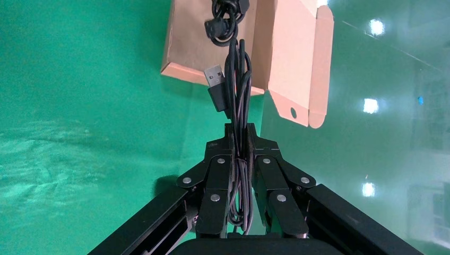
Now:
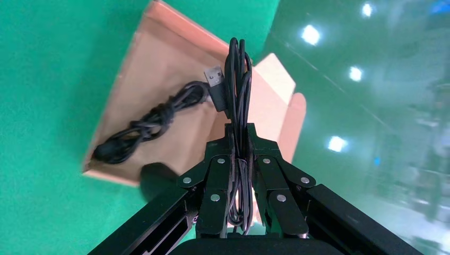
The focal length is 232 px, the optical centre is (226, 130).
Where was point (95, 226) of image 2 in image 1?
[178, 127]
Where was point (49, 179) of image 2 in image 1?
[138, 88]
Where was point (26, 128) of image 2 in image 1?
[115, 47]
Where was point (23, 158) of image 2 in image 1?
[118, 71]
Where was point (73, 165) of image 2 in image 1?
[152, 76]
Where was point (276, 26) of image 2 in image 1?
out of view
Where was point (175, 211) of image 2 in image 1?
on the gripper
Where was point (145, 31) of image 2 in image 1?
out of view
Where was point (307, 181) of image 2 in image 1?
on the gripper
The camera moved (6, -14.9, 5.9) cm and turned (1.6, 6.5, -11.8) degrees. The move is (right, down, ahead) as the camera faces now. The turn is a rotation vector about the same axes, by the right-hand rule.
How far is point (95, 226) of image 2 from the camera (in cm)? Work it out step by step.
Same point in image 1: (178, 127)
Lens distortion: small
Without the rotation = (178, 127) rotated by (-1.6, -6.5, 11.8) degrees = (151, 121)
Parallax in y = 121 - 226 = -105 px
Pixels from centre = 121 - 130 = -9 px
Depth = (focal length * move down - pixels from centre * move ahead) / parallax = (232 * (-14.9) - (-9) * 5.9) / (-105) = (-3456.8 - (-53.1)) / (-105) = -3403.7 / (-105) = 32.4 cm
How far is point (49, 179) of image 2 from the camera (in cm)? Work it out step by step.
Same point in image 1: (138, 88)
Lens distortion: small
Without the rotation = (138, 88) rotated by (-1.6, -6.5, 11.8) degrees = (118, 72)
Parallax in y = 72 - 179 = -107 px
Pixels from centre = 72 - 130 = -58 px
Depth = (focal length * move down - pixels from centre * move ahead) / parallax = (232 * (-14.9) - (-58) * 5.9) / (-107) = (-3456.8 - (-342.2)) / (-107) = -3114.6 / (-107) = 29.1 cm
